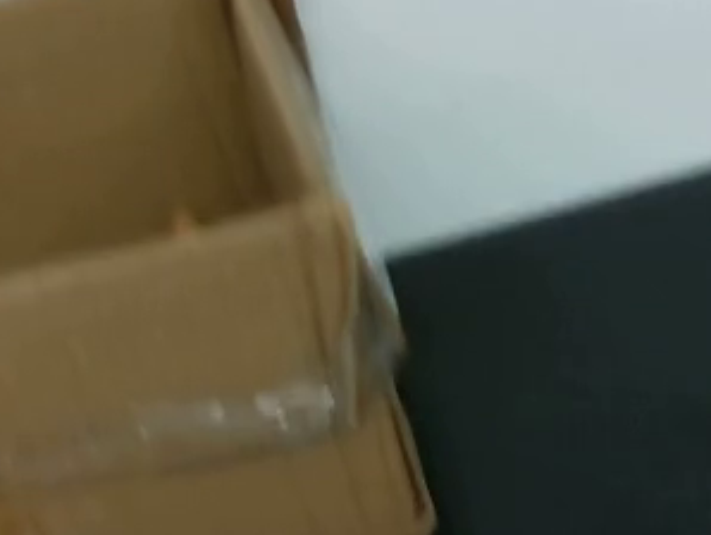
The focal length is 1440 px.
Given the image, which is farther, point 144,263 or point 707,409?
point 707,409

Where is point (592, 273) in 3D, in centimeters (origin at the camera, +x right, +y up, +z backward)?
(10.4, -0.3, -63.4)

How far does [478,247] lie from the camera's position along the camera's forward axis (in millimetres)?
662

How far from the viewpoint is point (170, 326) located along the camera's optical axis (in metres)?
0.43

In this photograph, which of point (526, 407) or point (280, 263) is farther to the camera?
point (526, 407)

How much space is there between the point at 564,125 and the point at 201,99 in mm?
164

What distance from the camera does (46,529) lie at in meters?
0.50

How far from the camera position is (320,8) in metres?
0.60

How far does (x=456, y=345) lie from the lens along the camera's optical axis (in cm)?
62.0

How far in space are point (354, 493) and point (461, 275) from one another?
16.8 centimetres

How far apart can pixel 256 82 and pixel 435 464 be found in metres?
0.17

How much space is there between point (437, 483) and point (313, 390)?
12.7cm

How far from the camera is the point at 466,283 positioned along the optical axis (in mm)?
647

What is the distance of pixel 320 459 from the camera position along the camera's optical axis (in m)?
0.49

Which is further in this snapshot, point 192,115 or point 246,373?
point 192,115

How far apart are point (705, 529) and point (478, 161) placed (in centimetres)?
21.2

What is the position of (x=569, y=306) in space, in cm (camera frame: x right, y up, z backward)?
(9.2, -1.7, -62.3)

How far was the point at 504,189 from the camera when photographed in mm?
676

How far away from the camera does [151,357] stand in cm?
43.8

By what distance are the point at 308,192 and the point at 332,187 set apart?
0.043ft

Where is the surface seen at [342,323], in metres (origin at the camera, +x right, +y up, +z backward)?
(-0.004, -0.017, -0.439)
